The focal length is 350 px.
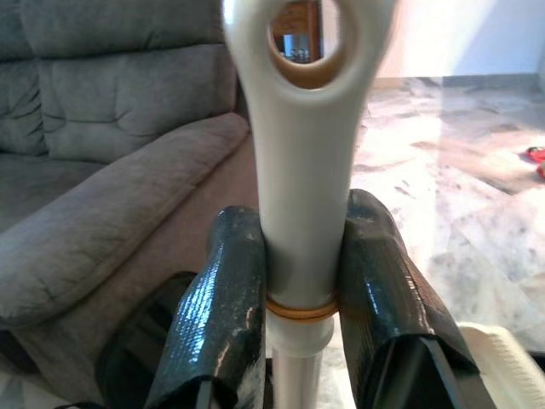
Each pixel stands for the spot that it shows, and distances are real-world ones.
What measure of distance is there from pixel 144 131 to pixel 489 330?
846 millimetres

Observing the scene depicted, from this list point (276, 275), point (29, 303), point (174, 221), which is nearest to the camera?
point (276, 275)

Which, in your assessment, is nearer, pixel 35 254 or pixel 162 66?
pixel 35 254

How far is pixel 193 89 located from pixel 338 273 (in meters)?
0.844

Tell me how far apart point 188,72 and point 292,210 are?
0.857 metres

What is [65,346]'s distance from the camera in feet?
1.753

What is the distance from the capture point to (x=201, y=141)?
0.808 meters

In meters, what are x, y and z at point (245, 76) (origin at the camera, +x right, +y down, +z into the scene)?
(-0.005, -0.022, 0.061)

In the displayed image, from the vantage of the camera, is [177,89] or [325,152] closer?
[325,152]

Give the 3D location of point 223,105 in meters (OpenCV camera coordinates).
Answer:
(-0.128, -0.252, 0.892)

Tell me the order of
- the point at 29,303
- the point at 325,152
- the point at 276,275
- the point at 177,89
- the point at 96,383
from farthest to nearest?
1. the point at 177,89
2. the point at 96,383
3. the point at 29,303
4. the point at 276,275
5. the point at 325,152

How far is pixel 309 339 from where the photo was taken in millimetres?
100

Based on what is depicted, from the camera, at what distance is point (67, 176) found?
93.8 centimetres

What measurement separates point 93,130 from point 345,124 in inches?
42.99

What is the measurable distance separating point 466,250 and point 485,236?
0.366 ft

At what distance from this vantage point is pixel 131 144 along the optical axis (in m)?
0.932

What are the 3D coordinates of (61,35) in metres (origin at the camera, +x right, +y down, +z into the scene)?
(-0.576, -0.457, 0.942)

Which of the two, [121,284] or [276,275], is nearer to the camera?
[276,275]

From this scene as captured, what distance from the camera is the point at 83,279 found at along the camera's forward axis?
1.651 ft

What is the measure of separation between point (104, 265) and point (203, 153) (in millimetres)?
347

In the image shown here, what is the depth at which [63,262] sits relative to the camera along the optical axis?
49.7cm

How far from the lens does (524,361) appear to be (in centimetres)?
35.6

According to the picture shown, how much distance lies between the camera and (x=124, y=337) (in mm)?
560
